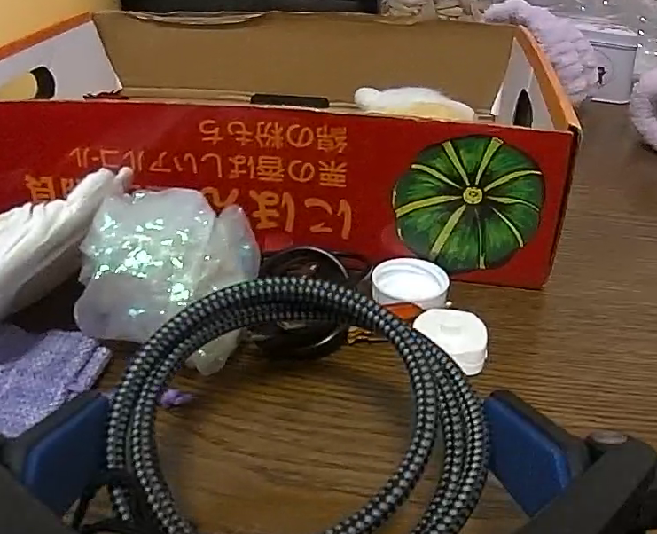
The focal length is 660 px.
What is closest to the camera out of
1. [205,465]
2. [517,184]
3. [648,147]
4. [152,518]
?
[152,518]

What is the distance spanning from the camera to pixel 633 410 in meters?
0.203

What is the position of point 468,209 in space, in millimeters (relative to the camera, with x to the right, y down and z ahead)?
(54, -22, 250)

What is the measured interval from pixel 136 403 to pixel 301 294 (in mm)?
45

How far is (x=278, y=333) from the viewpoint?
0.214 m

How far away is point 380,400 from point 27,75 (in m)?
0.322

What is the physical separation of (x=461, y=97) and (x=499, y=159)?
0.742ft

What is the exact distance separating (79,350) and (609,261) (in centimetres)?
23.1

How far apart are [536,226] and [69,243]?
0.171 m

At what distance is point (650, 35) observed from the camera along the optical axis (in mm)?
556

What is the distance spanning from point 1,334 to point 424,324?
15.2 cm

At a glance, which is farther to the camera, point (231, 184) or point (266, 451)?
point (231, 184)

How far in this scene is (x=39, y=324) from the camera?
22.3 centimetres

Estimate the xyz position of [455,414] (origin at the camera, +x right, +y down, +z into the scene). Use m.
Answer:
(0.027, 0.031, 0.135)

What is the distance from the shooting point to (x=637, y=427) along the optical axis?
7.74 inches

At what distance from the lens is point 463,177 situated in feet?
0.798

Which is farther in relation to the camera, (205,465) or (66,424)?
(205,465)

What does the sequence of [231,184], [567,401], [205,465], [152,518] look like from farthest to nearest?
[231,184], [567,401], [205,465], [152,518]

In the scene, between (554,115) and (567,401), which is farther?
(554,115)

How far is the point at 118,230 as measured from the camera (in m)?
0.199

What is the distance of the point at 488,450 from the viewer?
0.422 ft

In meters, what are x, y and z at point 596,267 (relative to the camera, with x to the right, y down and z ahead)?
(0.122, 0.001, 0.283)

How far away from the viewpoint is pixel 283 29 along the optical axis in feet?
1.459
